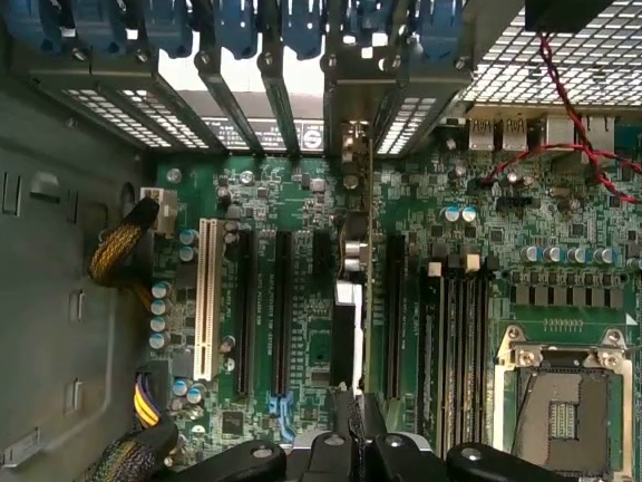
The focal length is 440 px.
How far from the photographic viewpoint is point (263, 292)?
0.245 metres

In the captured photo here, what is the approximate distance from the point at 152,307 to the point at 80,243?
60 millimetres

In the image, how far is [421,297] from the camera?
24.3 centimetres

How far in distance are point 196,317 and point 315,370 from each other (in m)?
0.071

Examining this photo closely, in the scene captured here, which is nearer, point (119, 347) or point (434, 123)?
point (434, 123)

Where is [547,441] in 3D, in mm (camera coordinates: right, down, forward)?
(124, 110, 239)

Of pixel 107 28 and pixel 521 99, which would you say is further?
pixel 521 99

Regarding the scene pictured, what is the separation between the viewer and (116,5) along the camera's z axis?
129 millimetres

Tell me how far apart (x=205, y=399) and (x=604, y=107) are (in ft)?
0.842

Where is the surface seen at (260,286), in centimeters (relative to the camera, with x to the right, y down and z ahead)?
(-3.4, 2.5, 24.5)

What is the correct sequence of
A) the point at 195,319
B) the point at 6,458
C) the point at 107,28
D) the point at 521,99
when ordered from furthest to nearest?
1. the point at 195,319
2. the point at 521,99
3. the point at 6,458
4. the point at 107,28

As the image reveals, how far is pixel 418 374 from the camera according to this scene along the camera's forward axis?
0.241 m

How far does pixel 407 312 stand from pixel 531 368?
74mm

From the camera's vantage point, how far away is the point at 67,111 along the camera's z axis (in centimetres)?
17.5

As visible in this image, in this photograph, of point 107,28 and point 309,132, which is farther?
point 309,132

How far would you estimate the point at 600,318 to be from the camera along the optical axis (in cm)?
24.3

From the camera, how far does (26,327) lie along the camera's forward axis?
0.513 feet

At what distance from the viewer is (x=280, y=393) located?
24.0cm

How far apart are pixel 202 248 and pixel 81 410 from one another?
93 mm

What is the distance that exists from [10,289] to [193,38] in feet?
0.343

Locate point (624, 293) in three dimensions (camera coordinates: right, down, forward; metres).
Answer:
(0.170, 0.030, 0.244)

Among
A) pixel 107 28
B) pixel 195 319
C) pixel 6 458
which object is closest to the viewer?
pixel 107 28

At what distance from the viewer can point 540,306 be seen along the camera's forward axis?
243 millimetres
